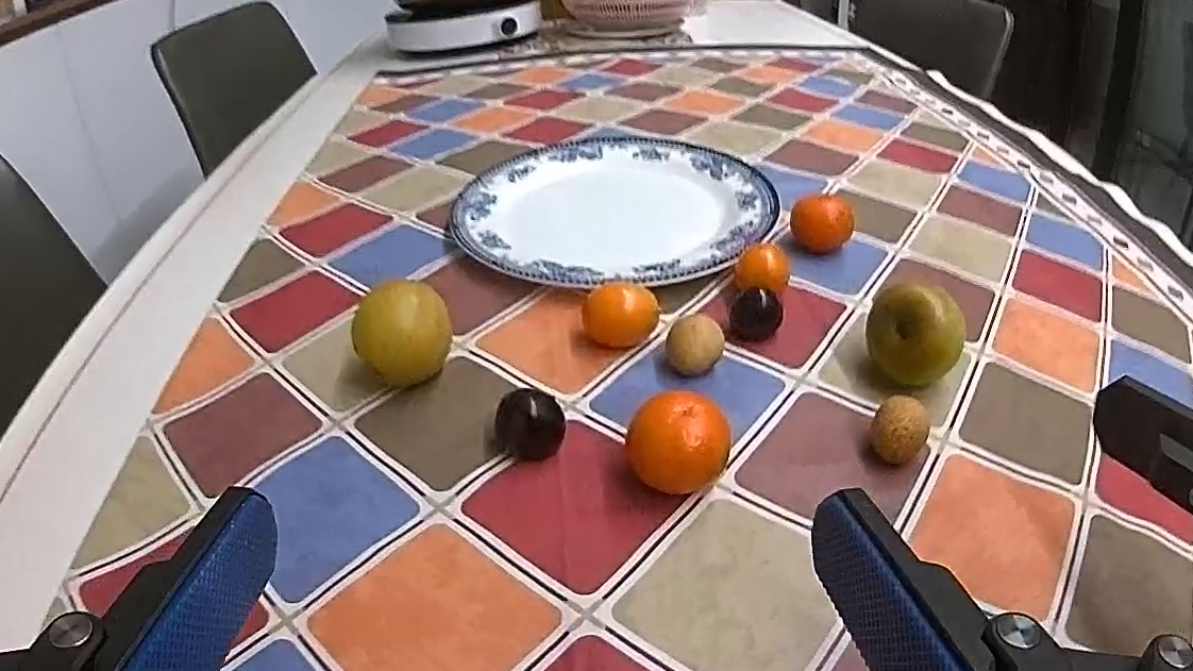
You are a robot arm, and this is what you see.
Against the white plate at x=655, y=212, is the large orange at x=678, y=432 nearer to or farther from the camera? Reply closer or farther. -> closer
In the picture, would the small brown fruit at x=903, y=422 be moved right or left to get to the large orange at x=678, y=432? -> left
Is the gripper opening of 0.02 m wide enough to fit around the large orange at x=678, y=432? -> no
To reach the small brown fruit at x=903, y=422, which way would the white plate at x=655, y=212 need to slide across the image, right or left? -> right
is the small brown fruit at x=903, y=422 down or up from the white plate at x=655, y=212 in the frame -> down
